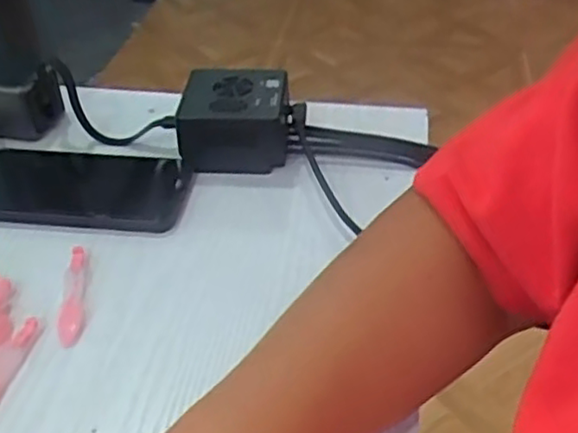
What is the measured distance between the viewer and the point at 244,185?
50.1 centimetres

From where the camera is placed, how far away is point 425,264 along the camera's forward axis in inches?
12.12

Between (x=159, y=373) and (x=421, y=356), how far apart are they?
147 millimetres

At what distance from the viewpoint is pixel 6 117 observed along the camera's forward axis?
530 millimetres

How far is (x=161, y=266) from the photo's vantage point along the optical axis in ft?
1.456

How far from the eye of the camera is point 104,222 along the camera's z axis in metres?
0.460

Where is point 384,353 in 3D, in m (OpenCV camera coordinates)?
(0.042, 0.060, 0.303)

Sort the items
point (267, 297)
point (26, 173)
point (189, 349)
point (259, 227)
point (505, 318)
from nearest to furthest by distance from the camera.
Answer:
point (505, 318) → point (189, 349) → point (267, 297) → point (259, 227) → point (26, 173)

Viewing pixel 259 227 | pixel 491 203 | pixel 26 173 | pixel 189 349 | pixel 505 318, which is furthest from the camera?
pixel 26 173

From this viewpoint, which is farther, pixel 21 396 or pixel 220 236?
pixel 220 236

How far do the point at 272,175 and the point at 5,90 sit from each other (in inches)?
8.44

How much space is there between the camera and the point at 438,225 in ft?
1.030

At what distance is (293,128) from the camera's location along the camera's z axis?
552 mm

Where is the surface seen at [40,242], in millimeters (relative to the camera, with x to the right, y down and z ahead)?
(-169, 18, 462)

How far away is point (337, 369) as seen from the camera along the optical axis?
0.282 meters

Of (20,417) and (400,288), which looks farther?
(20,417)

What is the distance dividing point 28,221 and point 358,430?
0.283 meters

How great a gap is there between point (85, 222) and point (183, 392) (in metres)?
0.154

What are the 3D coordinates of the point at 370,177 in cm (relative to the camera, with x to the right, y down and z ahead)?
(6.1, -3.0, 52.1)

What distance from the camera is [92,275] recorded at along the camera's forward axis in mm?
430

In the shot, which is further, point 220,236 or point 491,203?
point 220,236

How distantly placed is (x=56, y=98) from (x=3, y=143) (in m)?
0.058

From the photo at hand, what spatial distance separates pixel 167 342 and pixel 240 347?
0.043 m
